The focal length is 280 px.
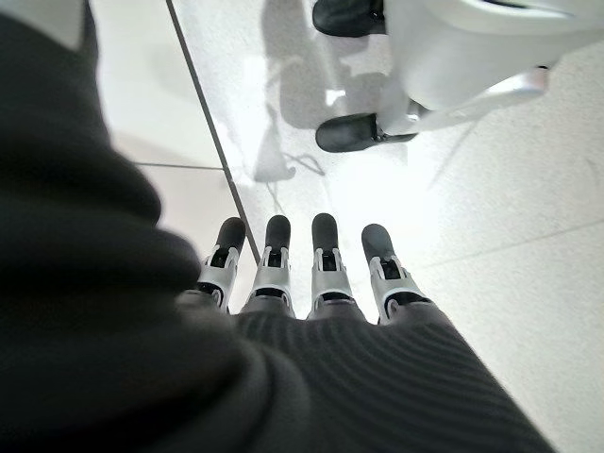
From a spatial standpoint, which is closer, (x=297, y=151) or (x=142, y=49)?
(x=142, y=49)

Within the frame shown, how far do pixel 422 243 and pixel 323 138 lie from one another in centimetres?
26.7

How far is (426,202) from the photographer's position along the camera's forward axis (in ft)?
1.667

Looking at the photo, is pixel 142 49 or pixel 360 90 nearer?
pixel 142 49

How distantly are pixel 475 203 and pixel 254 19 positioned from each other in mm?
518

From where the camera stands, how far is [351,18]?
461 mm

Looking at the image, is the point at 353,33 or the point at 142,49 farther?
the point at 353,33

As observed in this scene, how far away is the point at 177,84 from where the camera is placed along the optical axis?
41.6cm

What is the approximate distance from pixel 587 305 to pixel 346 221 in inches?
17.37

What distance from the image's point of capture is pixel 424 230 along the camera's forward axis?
51.4cm

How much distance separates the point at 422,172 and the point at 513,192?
154 mm

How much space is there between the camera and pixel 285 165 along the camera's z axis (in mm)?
542

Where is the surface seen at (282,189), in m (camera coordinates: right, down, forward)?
(0.012, -0.076, 0.548)

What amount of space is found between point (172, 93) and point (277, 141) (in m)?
0.208

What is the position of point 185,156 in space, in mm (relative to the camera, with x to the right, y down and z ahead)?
(-126, -100, 389)

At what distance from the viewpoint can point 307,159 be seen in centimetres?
53.5

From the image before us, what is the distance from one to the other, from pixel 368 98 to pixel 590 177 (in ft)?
1.283

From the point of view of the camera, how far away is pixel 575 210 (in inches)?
18.16

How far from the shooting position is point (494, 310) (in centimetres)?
50.5

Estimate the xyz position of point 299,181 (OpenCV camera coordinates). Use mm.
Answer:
(45, -90, 542)

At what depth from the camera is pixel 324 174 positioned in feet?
1.749
